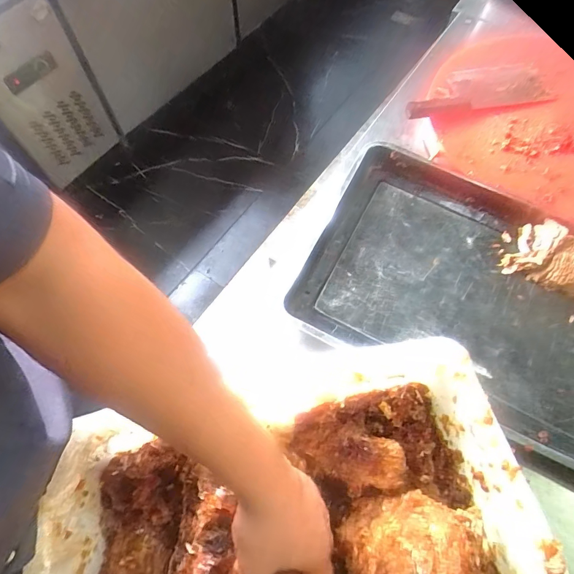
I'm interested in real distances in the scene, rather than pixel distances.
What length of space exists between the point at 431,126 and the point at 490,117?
0.108 meters

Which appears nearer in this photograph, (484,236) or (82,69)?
(484,236)

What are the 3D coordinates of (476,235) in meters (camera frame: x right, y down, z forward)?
(0.314, -0.086, 0.660)

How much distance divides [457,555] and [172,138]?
5.828ft

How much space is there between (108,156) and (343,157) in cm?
95.0

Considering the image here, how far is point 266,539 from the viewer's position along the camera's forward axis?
0.324 meters

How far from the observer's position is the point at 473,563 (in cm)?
33.4

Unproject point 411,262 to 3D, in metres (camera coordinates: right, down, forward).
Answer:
(0.201, -0.040, 0.643)

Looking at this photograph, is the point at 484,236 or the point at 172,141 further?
the point at 172,141

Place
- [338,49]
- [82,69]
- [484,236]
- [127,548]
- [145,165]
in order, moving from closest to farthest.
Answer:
[127,548] → [484,236] → [82,69] → [145,165] → [338,49]

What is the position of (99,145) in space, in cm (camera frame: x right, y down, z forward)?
(-71.7, -54.3, 152.4)

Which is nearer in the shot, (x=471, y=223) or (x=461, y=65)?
(x=471, y=223)

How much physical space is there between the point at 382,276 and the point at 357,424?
0.823ft

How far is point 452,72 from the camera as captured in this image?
2.478ft

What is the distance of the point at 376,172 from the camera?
71.2 centimetres

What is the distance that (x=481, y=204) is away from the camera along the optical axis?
66.0cm

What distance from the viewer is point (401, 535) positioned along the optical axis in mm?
362

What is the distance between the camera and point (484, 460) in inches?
15.54

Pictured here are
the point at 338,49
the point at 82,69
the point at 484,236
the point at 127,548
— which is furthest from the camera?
the point at 338,49

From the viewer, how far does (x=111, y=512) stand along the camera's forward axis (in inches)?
17.52

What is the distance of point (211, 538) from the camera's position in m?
0.393

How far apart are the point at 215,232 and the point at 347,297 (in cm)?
111.8

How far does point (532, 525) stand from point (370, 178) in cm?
55.6
